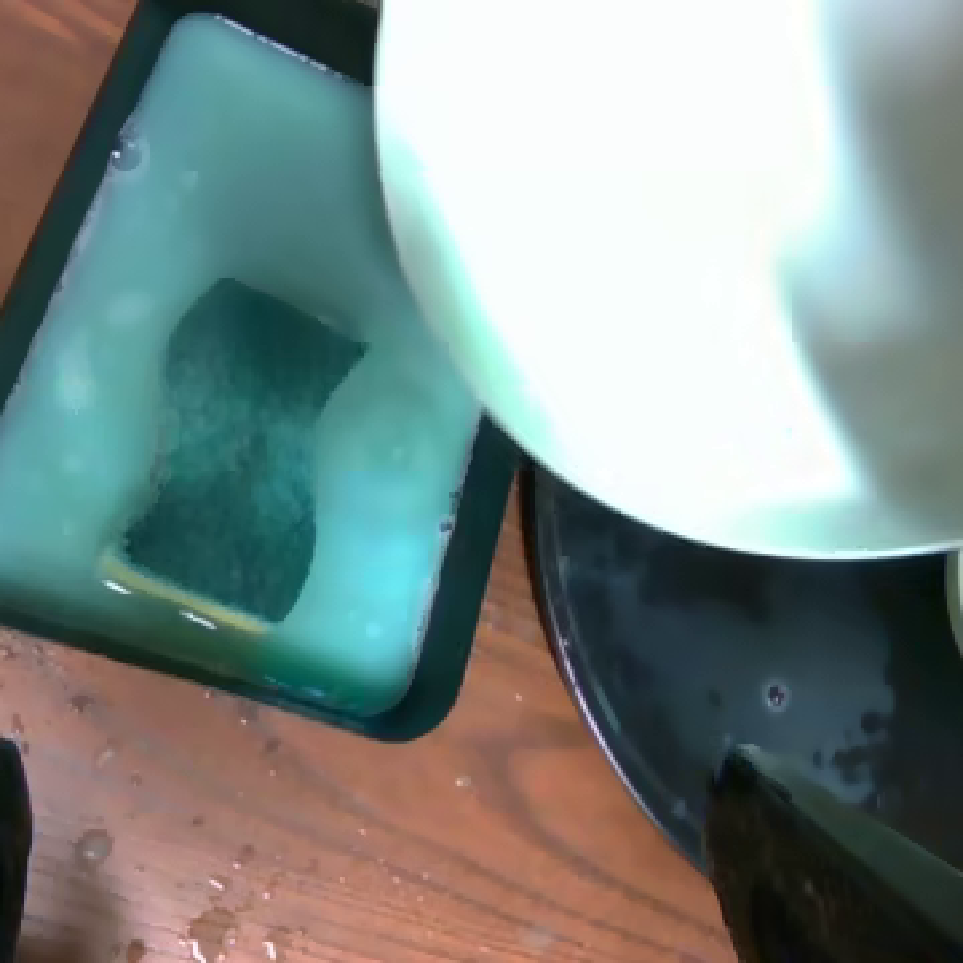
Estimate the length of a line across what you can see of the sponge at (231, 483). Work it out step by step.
Real span ≈ 12.5 cm
Edge pixels: (198, 615), (277, 301)
Apparent span = √((277 - 198)² + (615 - 301)²) = 324 px
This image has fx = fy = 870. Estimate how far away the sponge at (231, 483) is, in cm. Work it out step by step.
Distance = focal length × real span / apparent span = 870 × 12.5 / 324 = 33.6 cm
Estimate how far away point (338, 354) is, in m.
0.346
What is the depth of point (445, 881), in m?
0.328
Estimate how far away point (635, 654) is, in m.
0.364
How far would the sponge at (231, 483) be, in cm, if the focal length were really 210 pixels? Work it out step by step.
Distance = focal length × real span / apparent span = 210 × 12.5 / 324 = 8.1 cm
